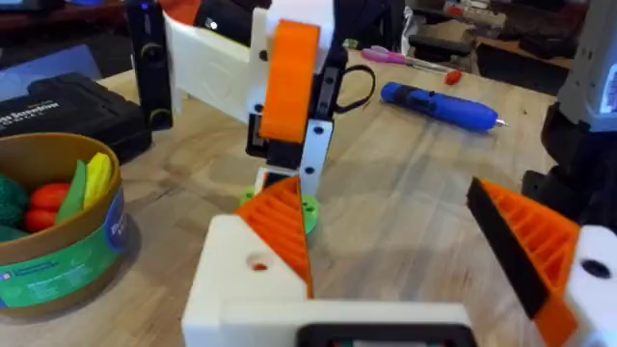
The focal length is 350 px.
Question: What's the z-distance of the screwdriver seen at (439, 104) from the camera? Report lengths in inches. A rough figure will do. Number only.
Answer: 24

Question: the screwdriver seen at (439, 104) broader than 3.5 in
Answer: no

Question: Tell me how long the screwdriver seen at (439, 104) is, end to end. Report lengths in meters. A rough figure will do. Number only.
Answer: 0.23

